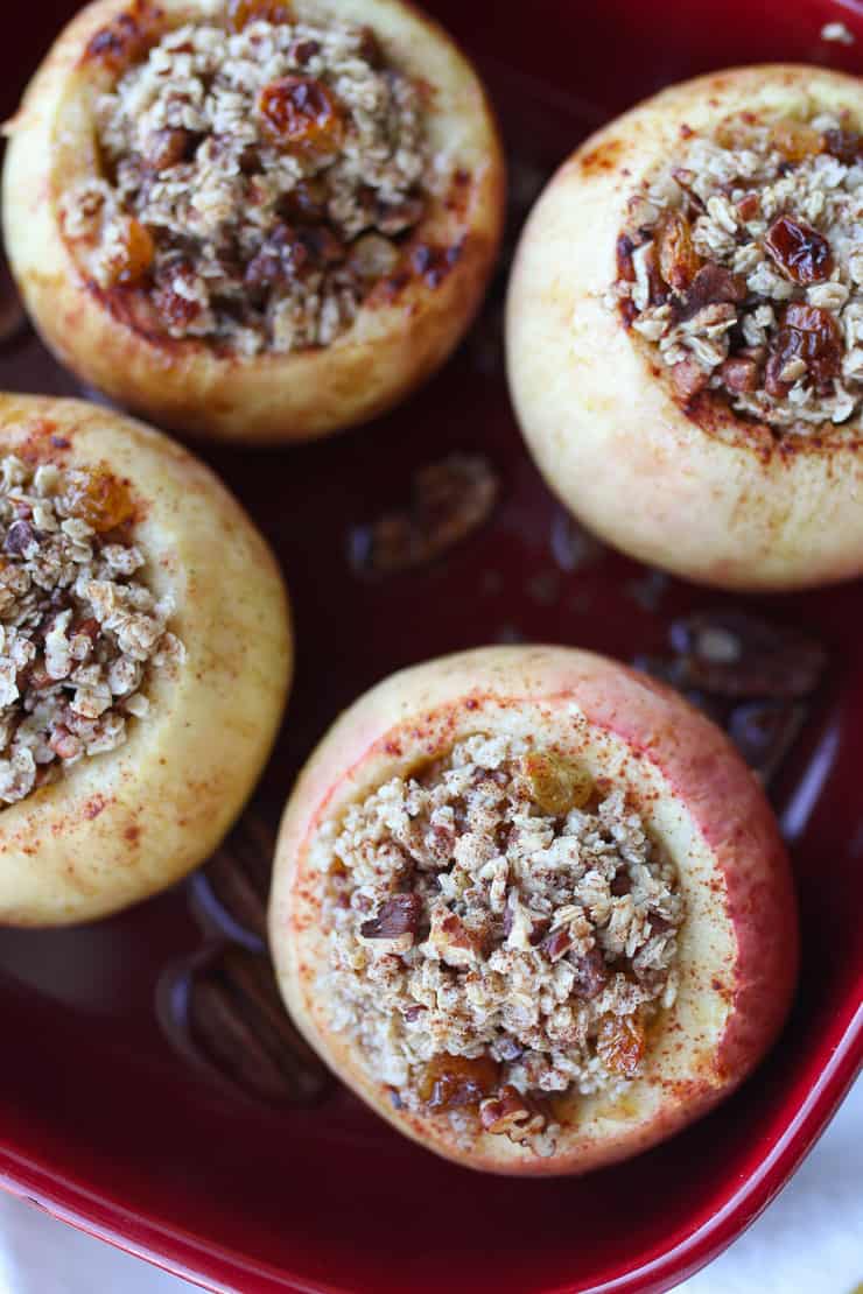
1. real length of the chopped pecan @ <710, 292>, in m? Leave out the unit.
0.011
2. Can you estimate how wide the red-skinned baked apple @ <533, 907> actually is, in m? Leave out the unit.
0.077
3. From the camera, how far is the chopped pecan @ <710, 292>, in m? Leave out the unit.
0.294
4. Tell me the width of the golden raisin @ <302, 115> in the real world. (in m) Leave out the unit.
0.011
5. Measure the width of the dried fruit piece @ <805, 347> from the image. (in m) Leave out the unit.
0.011
